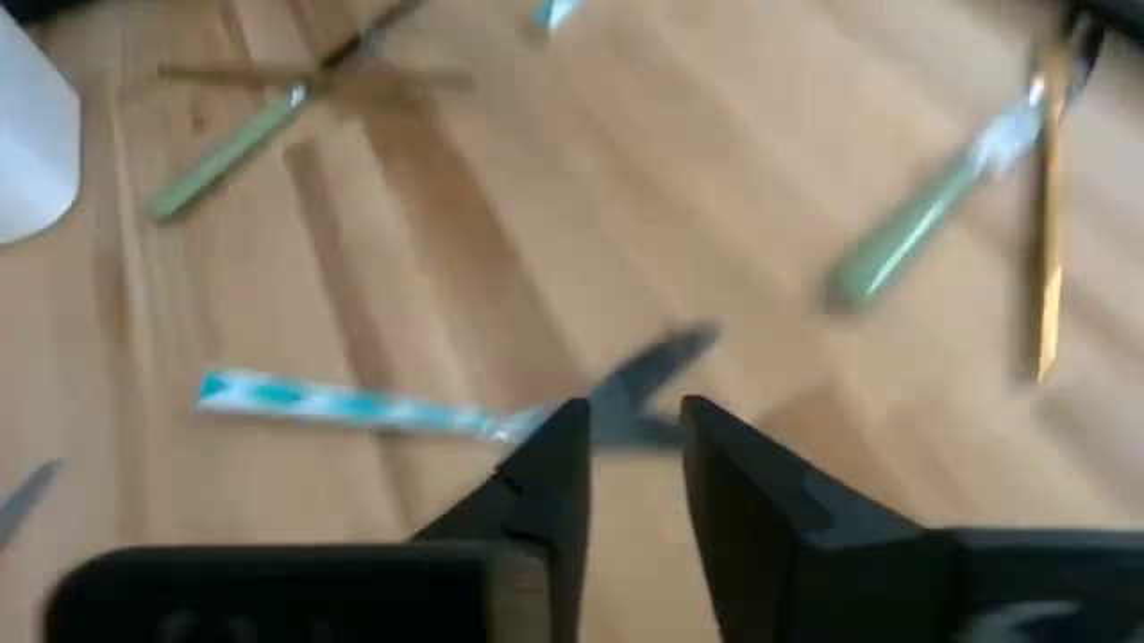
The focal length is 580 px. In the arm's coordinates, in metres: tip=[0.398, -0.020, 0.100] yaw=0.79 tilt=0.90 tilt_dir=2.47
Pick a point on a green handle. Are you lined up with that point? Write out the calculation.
Green handle: pixel (272, 118)
Where the gripper would land, going straight down: (654, 533)
Error right in the image ≈ -0.201 m
Error up in the image ≈ 0.223 m
Image right, in the arm's axes = (cos(yaw), sin(yaw)) = (cos(0.79), sin(0.79)) = (0.704, 0.710)
Image up, in the arm's axes = (-sin(yaw), cos(yaw)) = (-0.710, 0.704)
Move = error right × image right + error up × image up = -0.201 × (0.704, 0.710) + 0.223 × (-0.710, 0.704) = (-0.300, 0.014) m
Target = tip + move = (0.398, -0.020) + (-0.300, 0.014) = (0.098, -0.006) m
Distance to move = √((-0.300)² + 0.014²) = 0.300 m
Lined up (within 0.02 m)? 0.300 ≥ 0.02, so no
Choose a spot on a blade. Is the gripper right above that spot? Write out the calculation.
Blade: pixel (22, 501)
Where the gripper would land, going straight down: (654, 533)
Error right in the image ≈ -0.250 m
Error up in the image ≈ 0.013 m
Image right, in the arm's axes = (cos(yaw), sin(yaw)) = (cos(0.79), sin(0.79)) = (0.704, 0.710)
Image up, in the arm's axes = (-sin(yaw), cos(yaw)) = (-0.710, 0.704)
Move = error right × image right + error up × image up = -0.250 × (0.704, 0.710) + 0.013 × (-0.710, 0.704) = (-0.185, -0.168) m
Target = tip + move = (0.398, -0.020) + (-0.185, -0.168) = (0.213, -0.188) m
Distance to move = √((-0.185)² + (-0.168)²) = 0.250 m
Lined up (within 0.02 m)? 0.250 ≥ 0.02, so no
